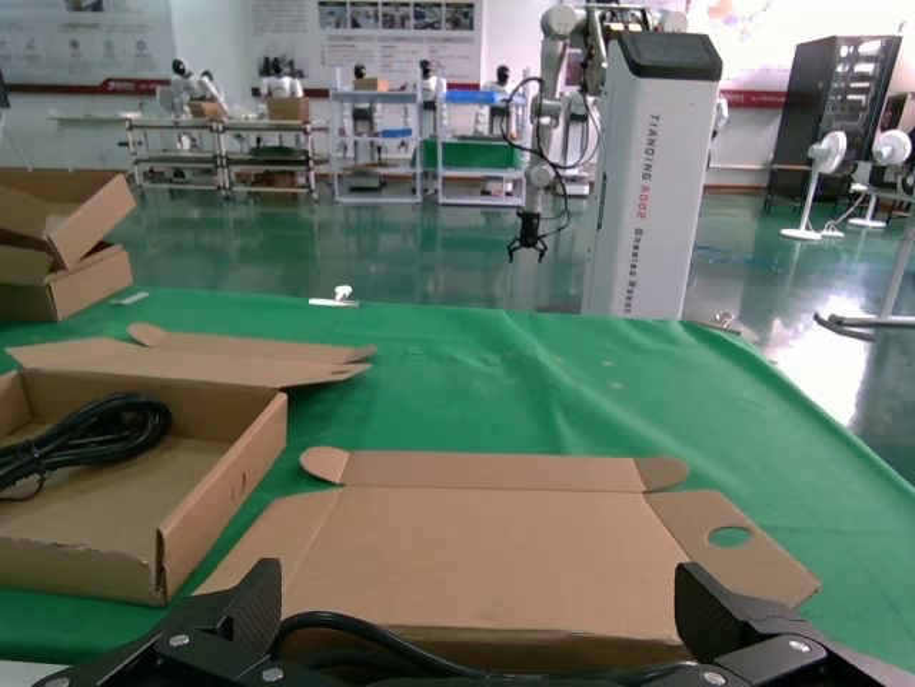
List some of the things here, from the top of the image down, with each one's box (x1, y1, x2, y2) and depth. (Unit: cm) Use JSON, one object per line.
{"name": "black server rack", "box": [769, 36, 902, 200], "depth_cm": 425.8}
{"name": "open cardboard box", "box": [353, 77, 389, 92], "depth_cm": 490.8}
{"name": "blue plastic tray", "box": [446, 90, 505, 106], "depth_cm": 493.0}
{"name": "open cardboard box", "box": [266, 97, 310, 122], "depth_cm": 501.3}
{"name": "open cardboard box", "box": [189, 100, 227, 120], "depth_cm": 535.7}
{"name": "metal shelf rack", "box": [124, 119, 224, 192], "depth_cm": 566.4}
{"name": "metal shelf rack", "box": [214, 120, 329, 200], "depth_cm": 513.4}
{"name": "white pedestal fan", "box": [779, 132, 846, 240], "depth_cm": 404.8}
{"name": "open cardboard box", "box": [0, 169, 134, 321], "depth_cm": 70.3}
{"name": "open cardboard box", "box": [0, 323, 373, 605], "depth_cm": 37.1}
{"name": "coiled black cable", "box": [0, 392, 172, 500], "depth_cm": 44.4}
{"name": "open cardboard box", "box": [199, 448, 819, 671], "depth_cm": 32.0}

